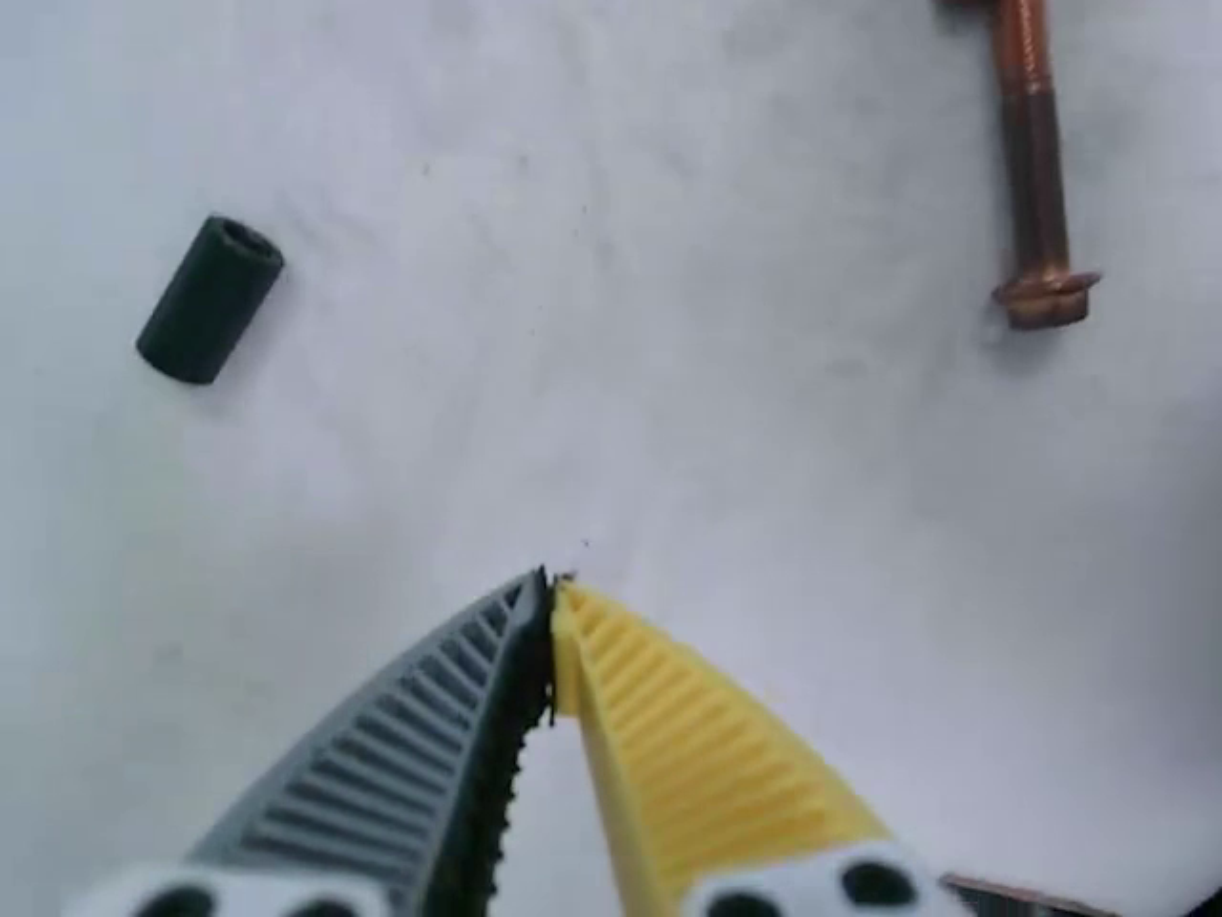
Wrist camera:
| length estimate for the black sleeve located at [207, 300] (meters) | 0.04 |
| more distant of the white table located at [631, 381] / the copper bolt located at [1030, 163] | white table |
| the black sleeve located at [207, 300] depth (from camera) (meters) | 0.21 |
